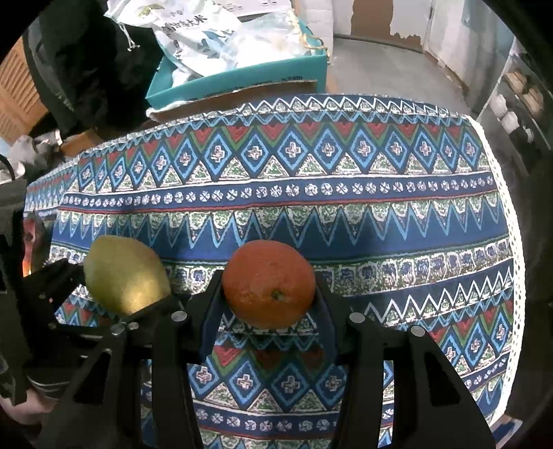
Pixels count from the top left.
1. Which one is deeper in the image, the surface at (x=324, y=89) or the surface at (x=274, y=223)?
It would be the surface at (x=324, y=89).
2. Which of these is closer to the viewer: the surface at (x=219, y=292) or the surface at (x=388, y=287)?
That's the surface at (x=219, y=292).
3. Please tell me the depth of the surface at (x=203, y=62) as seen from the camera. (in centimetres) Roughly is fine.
About 32 centimetres.
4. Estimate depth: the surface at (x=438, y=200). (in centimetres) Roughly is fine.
Depth: 16 centimetres.
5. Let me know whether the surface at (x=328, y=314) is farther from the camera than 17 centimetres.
no
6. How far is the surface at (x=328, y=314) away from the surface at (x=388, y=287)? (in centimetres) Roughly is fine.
It comes to 10 centimetres.
